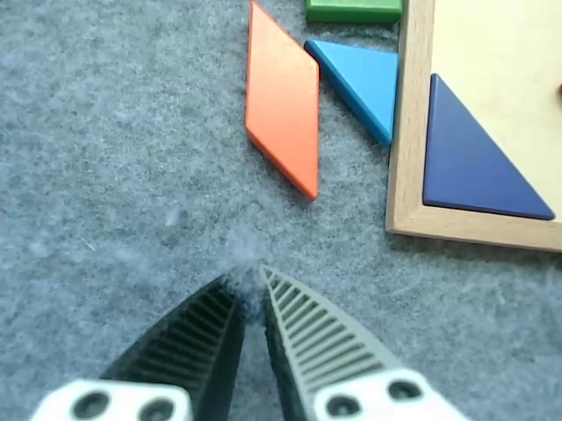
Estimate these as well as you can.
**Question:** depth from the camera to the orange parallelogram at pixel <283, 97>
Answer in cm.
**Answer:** 13.6 centimeters.

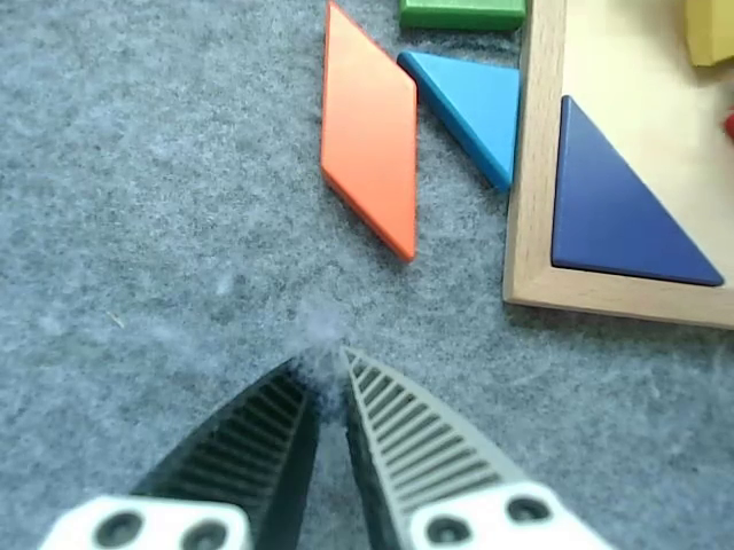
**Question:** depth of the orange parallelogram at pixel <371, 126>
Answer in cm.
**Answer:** 13.6 centimeters.

